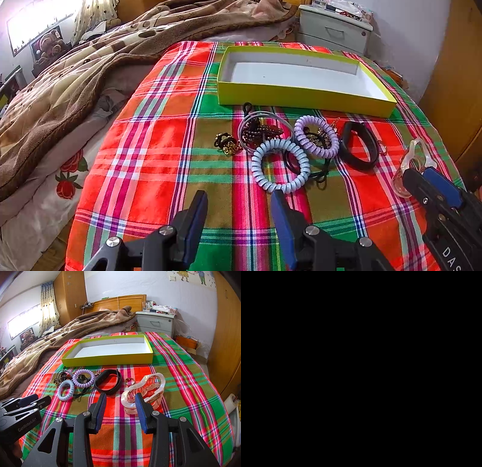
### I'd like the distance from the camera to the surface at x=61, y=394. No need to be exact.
~19 centimeters

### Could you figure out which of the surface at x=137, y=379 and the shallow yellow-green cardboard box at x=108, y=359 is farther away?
the shallow yellow-green cardboard box at x=108, y=359

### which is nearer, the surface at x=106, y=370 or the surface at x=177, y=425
the surface at x=177, y=425

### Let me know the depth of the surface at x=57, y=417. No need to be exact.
~14 centimeters

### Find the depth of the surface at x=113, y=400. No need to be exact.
~17 centimeters

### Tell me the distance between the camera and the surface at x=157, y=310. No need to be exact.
~86 centimeters

